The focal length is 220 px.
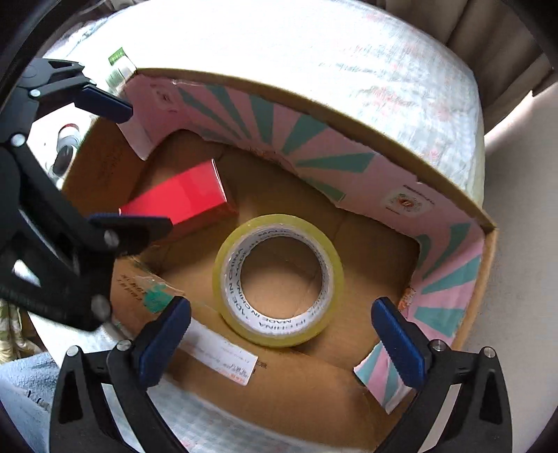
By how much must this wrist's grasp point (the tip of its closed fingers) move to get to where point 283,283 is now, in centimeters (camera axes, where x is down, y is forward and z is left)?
(0.5, 6.4, -0.3)

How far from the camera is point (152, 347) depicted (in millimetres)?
65

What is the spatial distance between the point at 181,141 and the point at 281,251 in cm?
16.9

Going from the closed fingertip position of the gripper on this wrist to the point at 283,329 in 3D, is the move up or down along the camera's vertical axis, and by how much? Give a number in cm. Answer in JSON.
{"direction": "down", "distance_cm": 3.4}

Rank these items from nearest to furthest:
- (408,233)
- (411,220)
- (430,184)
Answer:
(430,184) → (411,220) → (408,233)

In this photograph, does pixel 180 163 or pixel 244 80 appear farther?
pixel 180 163

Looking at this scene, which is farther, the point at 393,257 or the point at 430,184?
the point at 393,257

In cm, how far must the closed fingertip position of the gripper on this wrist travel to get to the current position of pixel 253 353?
4.8

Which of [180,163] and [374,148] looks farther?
[180,163]

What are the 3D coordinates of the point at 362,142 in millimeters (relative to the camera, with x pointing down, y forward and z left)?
(-56, 110, -49)

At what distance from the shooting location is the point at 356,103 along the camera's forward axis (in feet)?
0.684

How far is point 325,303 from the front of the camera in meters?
0.153

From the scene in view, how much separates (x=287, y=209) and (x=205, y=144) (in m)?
0.117

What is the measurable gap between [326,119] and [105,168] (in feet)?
0.646

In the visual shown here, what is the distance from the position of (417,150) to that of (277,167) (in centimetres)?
16.9

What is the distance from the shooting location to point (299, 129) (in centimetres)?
13.0

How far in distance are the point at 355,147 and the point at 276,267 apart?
0.124m

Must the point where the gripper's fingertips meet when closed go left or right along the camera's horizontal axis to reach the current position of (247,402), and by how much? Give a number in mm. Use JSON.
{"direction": "left", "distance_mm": 18}

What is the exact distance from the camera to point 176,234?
184mm

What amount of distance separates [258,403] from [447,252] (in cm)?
16.9

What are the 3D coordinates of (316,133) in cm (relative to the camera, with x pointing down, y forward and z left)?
(-6.8, 12.5, -2.4)

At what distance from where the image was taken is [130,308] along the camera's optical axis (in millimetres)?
109

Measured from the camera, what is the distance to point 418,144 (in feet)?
0.650

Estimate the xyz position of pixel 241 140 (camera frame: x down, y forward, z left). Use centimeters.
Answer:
(-9.2, 18.4, 3.5)

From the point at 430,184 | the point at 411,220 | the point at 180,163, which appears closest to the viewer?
the point at 430,184

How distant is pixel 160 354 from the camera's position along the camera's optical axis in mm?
69

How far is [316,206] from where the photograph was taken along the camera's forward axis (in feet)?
0.640
